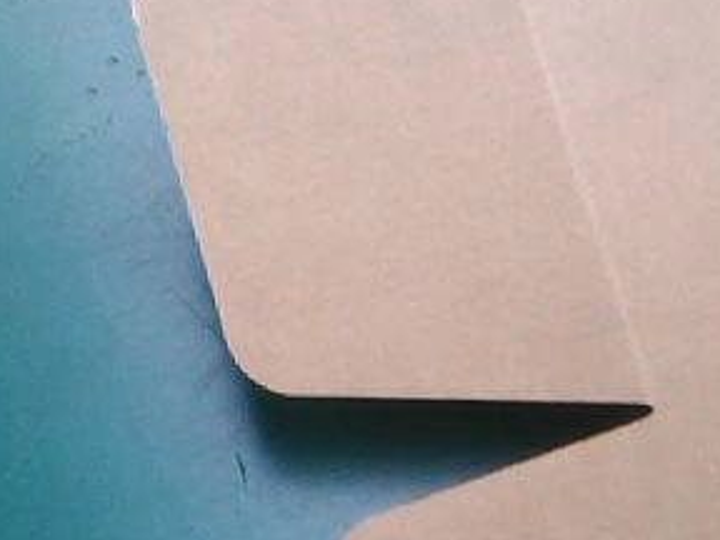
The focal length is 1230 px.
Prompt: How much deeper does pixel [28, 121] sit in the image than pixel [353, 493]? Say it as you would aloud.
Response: Two inches.

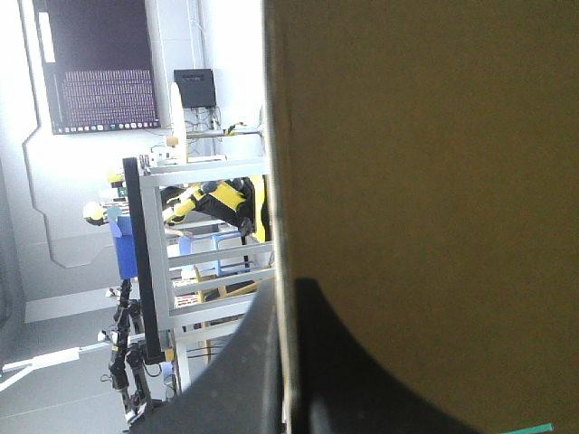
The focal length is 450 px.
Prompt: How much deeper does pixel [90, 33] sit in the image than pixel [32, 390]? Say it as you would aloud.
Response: Twenty-six inches.

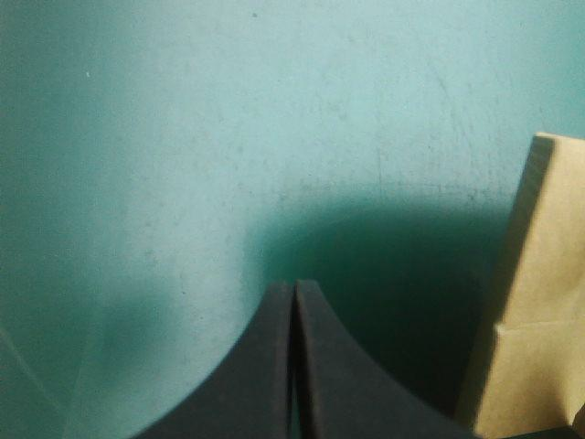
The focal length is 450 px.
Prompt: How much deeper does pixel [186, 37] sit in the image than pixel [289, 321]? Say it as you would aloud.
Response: Six inches.

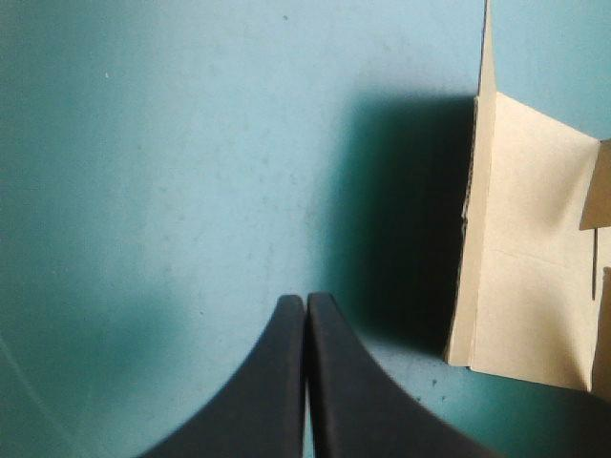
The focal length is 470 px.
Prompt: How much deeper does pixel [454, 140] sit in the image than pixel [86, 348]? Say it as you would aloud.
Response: Four inches.

